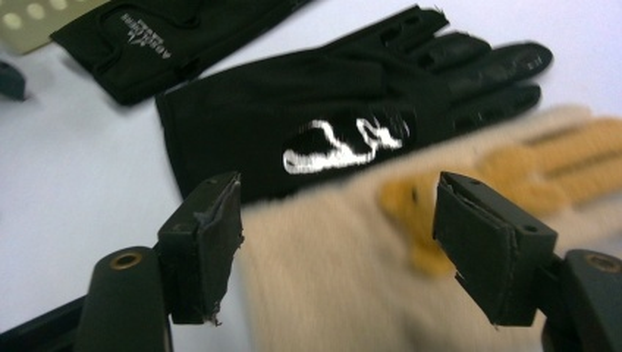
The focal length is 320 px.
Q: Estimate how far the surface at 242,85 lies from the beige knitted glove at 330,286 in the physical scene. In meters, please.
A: 0.127 meters.
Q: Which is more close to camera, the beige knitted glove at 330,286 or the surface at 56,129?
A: The beige knitted glove at 330,286.
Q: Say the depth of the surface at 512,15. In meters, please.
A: 0.226 meters.
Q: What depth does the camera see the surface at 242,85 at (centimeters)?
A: 18.8 centimeters.
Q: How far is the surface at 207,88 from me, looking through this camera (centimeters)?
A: 19.0 centimeters.
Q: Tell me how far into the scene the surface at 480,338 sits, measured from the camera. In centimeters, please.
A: 10.1 centimeters.
